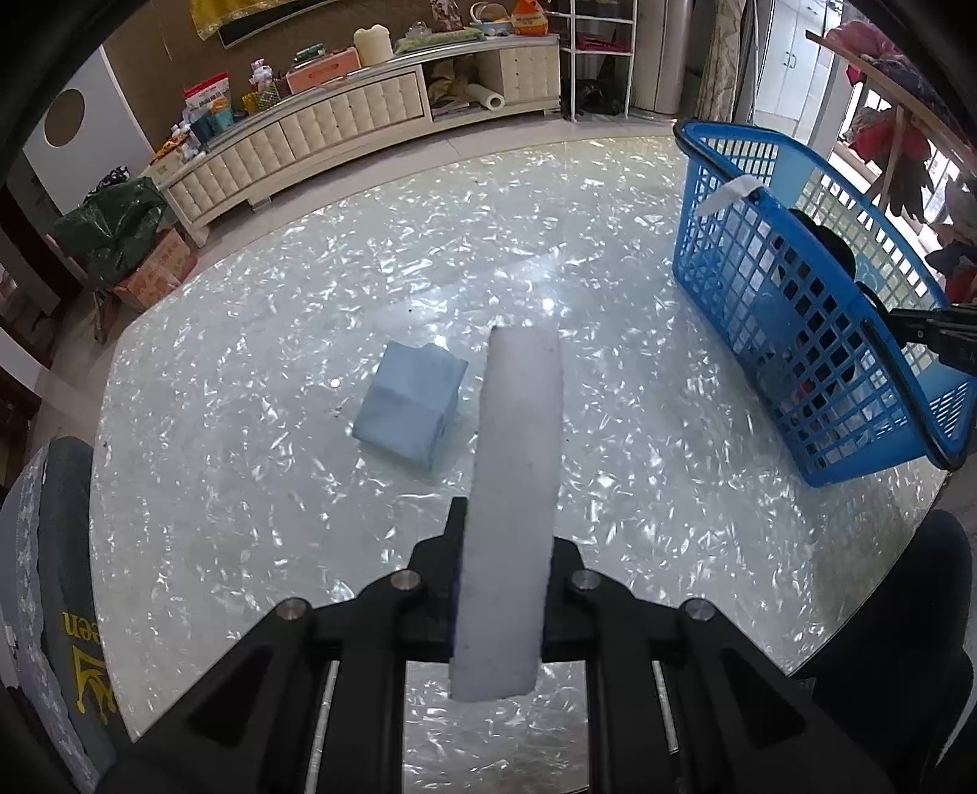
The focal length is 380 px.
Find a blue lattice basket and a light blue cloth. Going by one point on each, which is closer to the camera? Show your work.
Blue lattice basket: at (809, 387), depth ≈ 16.6 cm
Light blue cloth: at (408, 406), depth ≈ 22.5 cm
Depths: 16.6 < 22.5
Closer: blue lattice basket
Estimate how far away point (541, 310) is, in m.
0.272
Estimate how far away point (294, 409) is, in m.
0.254
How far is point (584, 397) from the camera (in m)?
0.239
